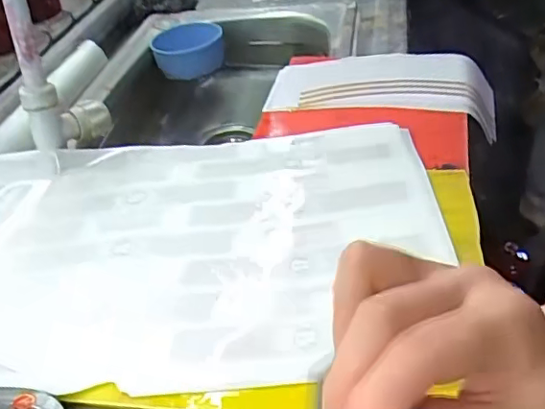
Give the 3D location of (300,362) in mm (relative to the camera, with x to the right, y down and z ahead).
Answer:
(19, 105, 360)

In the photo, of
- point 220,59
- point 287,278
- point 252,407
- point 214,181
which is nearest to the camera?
point 252,407

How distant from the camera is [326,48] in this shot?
2.788 feet

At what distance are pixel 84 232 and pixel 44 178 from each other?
10.7 cm

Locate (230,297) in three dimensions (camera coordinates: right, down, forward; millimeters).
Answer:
(-31, 69, 405)

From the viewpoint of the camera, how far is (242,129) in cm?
75.9

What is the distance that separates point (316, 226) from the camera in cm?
44.5

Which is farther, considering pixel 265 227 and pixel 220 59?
pixel 220 59

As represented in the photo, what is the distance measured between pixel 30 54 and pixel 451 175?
0.410 m

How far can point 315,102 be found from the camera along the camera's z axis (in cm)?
60.8

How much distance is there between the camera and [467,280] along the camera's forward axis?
0.681ft

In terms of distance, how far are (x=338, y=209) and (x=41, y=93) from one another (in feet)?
1.024

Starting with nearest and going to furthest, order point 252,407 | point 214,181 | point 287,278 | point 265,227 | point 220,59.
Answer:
1. point 252,407
2. point 287,278
3. point 265,227
4. point 214,181
5. point 220,59

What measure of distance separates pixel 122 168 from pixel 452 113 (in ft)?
1.133

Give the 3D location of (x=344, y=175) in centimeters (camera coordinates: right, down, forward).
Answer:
(6.6, -2.7, 49.1)

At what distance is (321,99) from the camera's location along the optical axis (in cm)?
60.6

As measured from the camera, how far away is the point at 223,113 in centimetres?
87.4

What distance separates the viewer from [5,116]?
599mm

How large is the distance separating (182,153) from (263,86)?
1.019 ft

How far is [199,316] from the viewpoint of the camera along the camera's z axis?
0.399m

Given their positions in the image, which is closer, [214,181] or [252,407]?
[252,407]

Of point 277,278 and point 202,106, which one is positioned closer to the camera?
point 277,278

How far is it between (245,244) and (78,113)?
25.7 cm
